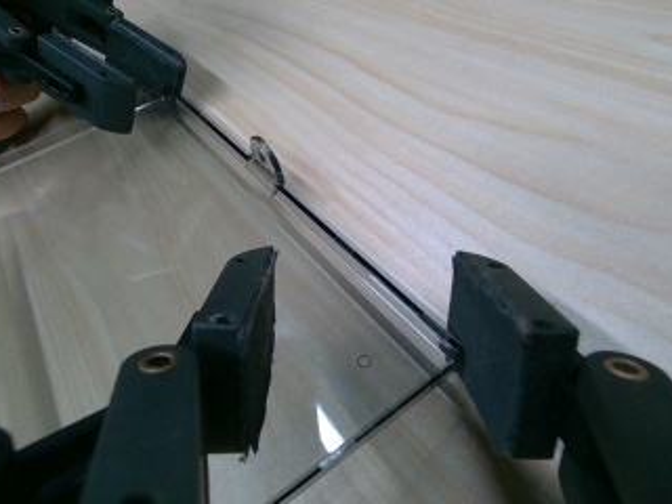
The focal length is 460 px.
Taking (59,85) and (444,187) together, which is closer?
(444,187)

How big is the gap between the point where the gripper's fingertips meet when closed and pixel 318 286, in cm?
2.6

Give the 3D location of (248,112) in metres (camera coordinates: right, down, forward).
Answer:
(-0.038, -0.061, 0.199)

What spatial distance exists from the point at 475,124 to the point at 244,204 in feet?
0.276

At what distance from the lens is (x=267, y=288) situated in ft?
0.276

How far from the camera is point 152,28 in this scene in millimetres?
289

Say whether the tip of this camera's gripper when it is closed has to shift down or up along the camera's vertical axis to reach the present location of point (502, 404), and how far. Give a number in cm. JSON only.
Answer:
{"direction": "down", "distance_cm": 1.8}

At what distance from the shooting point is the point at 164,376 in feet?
0.199

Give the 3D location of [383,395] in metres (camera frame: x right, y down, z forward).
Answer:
(0.011, 0.035, 0.112)

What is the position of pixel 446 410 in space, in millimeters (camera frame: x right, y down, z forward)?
(25, 36, 106)

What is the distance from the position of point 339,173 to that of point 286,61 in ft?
0.275

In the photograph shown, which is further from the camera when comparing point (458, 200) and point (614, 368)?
point (458, 200)

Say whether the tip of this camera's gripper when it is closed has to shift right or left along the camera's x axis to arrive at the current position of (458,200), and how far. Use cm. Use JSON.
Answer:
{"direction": "right", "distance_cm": 3.2}

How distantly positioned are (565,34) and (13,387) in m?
0.228

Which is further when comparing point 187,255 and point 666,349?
point 187,255

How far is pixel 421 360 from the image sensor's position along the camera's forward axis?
11.4 centimetres

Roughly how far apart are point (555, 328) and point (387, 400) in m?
0.055

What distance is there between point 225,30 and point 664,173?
0.727 ft

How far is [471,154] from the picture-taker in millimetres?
145

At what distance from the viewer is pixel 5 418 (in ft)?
0.482

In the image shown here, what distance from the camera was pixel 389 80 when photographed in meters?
0.179

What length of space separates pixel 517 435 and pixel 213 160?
0.156 meters

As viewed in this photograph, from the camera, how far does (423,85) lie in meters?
0.171

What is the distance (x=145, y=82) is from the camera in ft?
0.683

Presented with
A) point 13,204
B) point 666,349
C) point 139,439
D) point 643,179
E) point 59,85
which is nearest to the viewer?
point 139,439

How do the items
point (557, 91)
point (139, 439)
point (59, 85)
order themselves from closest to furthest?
point (139, 439) → point (557, 91) → point (59, 85)

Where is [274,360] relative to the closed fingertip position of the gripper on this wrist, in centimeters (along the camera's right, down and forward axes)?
(-2.2, 2.4, 1.4)
